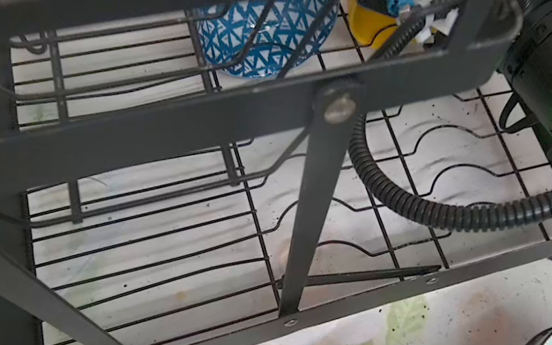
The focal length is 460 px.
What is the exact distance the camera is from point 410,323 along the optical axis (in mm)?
330

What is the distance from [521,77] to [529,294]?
16.1cm

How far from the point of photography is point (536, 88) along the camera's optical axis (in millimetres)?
285

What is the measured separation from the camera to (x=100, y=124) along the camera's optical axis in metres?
0.106

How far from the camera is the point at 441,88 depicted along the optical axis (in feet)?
0.418

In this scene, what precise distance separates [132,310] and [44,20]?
27.7 centimetres

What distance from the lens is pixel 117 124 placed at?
107 millimetres

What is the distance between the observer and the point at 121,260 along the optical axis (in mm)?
343

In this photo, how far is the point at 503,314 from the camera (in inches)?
13.22

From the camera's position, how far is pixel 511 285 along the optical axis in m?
0.348

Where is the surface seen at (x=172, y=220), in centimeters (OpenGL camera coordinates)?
(-7.6, -3.6, -35.9)

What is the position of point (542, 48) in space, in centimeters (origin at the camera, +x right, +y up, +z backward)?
(16.3, 6.9, -28.0)

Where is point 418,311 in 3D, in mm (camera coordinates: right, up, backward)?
(109, -99, -335)

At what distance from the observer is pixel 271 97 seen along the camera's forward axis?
11.3 centimetres
